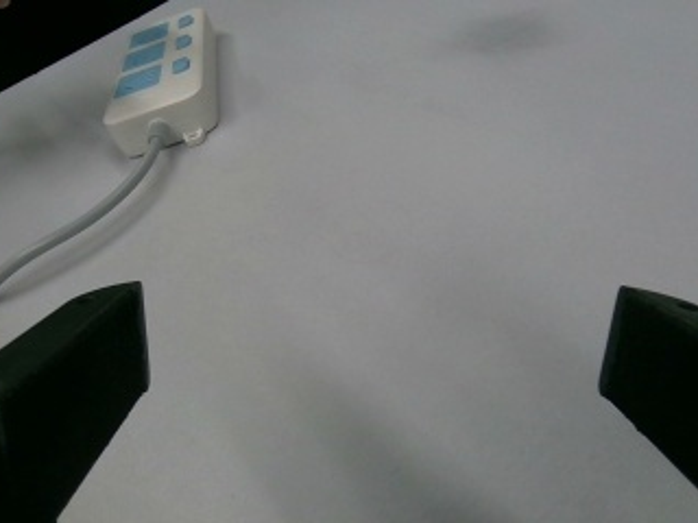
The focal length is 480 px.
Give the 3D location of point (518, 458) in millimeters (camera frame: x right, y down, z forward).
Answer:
(51, 60, 146)

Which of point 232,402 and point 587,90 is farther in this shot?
point 587,90

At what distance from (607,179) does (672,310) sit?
146mm

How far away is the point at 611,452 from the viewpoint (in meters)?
0.14

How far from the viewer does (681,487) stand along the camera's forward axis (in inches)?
5.21

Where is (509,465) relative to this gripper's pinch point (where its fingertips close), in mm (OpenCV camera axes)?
(45, 55, 33)

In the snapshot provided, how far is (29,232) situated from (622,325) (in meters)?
0.33

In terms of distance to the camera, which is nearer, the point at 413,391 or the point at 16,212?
the point at 413,391

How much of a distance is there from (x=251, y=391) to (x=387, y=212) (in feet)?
0.33

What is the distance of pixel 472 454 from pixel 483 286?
6.4 centimetres

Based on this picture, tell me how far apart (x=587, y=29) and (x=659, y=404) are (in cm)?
26.4

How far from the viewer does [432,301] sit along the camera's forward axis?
0.19 meters

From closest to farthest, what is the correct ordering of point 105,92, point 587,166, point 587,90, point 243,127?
1. point 587,166
2. point 587,90
3. point 243,127
4. point 105,92

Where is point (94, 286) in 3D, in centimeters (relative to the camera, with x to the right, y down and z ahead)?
(-13.4, 1.3, 24.3)

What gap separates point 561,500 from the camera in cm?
13.7

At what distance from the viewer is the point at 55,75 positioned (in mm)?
470

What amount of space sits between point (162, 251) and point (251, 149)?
8.5 centimetres

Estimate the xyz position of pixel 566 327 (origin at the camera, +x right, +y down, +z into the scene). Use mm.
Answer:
(75, 23, 168)

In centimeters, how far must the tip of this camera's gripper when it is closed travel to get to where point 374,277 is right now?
9.1

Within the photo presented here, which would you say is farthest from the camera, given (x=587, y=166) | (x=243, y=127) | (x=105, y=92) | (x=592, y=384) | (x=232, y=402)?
(x=105, y=92)

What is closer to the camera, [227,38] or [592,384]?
[592,384]

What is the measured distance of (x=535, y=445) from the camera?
0.15 metres

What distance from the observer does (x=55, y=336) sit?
6.9cm

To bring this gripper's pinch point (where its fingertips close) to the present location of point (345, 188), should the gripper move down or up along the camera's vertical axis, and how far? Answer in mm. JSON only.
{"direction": "up", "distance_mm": 44}

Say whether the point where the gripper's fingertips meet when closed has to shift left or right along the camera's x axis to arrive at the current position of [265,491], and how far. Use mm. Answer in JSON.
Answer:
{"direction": "left", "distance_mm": 31}

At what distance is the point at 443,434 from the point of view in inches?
6.13

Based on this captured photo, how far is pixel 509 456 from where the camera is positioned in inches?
5.79
